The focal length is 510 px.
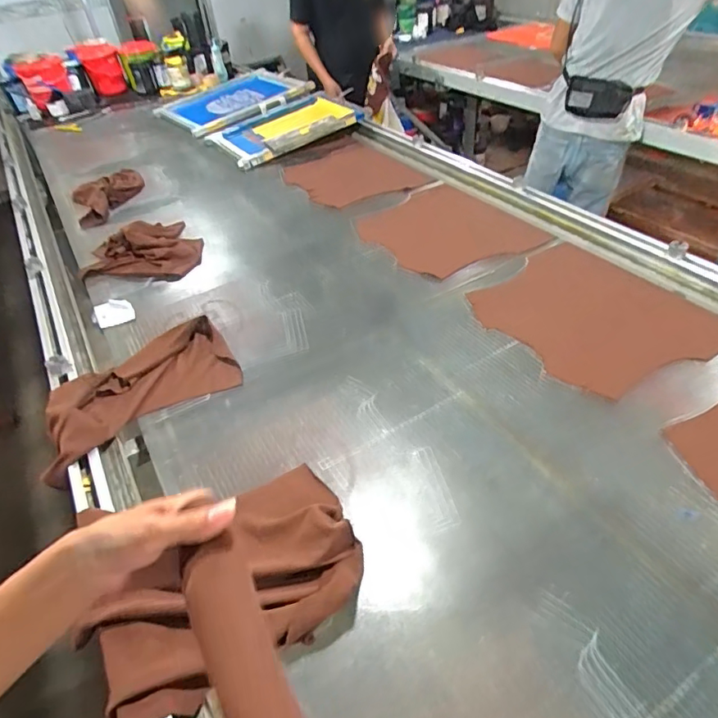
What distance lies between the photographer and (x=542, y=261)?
123.2cm

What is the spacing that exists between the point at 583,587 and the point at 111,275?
128.6 cm

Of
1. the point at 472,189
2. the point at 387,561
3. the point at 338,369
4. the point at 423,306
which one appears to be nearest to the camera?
the point at 387,561

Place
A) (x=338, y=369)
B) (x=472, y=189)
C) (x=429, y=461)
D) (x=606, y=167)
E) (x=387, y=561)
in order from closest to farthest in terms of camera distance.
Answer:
1. (x=387, y=561)
2. (x=429, y=461)
3. (x=338, y=369)
4. (x=472, y=189)
5. (x=606, y=167)

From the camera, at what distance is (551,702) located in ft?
1.912

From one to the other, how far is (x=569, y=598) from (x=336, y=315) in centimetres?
72.8

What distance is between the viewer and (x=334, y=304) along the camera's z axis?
1.200 meters

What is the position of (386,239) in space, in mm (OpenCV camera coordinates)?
(88, -380, 1635)

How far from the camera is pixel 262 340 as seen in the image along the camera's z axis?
1.082 m

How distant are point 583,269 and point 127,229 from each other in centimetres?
118.8

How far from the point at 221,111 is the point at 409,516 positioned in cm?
233.3

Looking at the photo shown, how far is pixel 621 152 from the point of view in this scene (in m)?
1.896

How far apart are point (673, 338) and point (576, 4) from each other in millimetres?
1697

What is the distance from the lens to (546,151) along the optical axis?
6.850ft

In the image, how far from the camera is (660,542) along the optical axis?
71.3 centimetres

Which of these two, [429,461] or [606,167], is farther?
[606,167]

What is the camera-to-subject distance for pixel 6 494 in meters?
2.048

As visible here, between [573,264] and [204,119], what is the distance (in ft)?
6.803

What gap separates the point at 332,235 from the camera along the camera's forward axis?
5.049 feet

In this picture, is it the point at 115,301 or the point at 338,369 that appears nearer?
the point at 338,369

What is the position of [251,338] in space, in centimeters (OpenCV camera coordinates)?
(-22.9, -4.4, 108.9)

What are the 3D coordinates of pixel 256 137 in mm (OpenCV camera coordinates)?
(-390, -840, 1944)

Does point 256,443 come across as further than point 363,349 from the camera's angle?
No
